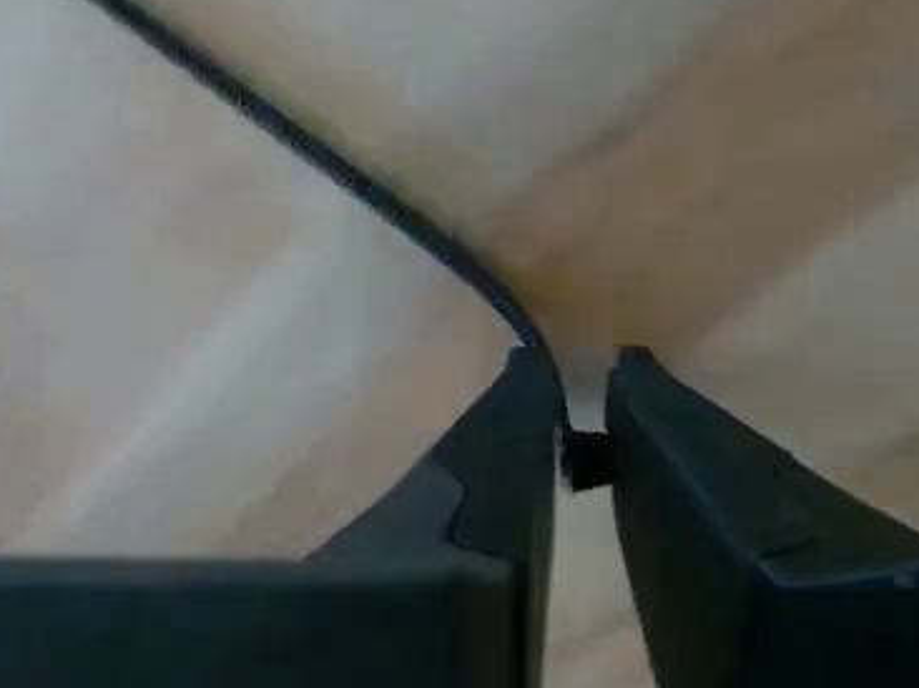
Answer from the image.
[request] camera to the black strip at [116, 1] distance pls
Measure in centimeters.
[reply] 10.7
[request] How much should the hand move in the plane at right angles to the fingers to point right at the black strip at [116, 1]? Measure in centimeters. Use signs: + is right and up.
[reply] -6.0, 4.9
